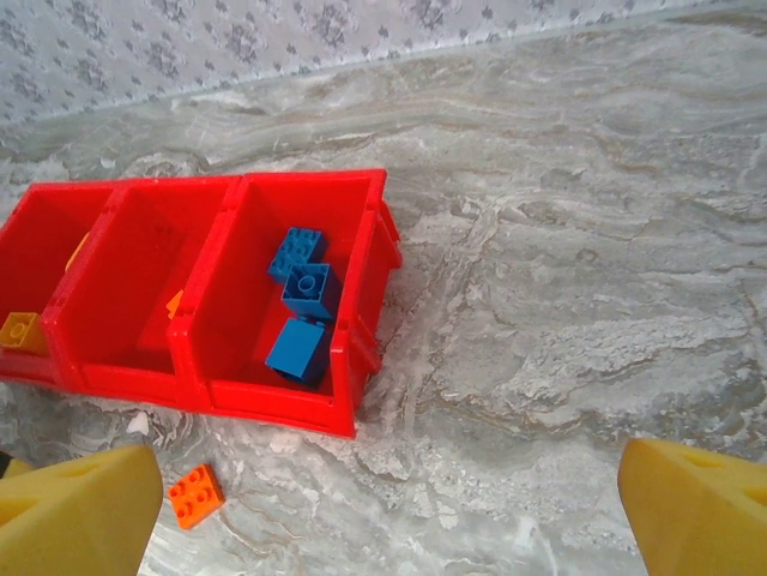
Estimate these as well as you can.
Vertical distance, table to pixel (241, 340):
2.4 cm
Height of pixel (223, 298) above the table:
6.1 cm
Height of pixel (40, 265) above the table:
3.8 cm
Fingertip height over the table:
22.2 cm
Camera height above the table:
31.8 cm
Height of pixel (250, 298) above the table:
3.1 cm
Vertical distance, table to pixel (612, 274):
0.0 cm
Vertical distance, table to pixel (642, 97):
0.0 cm
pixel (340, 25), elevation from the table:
3.3 cm
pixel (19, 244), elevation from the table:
6.4 cm
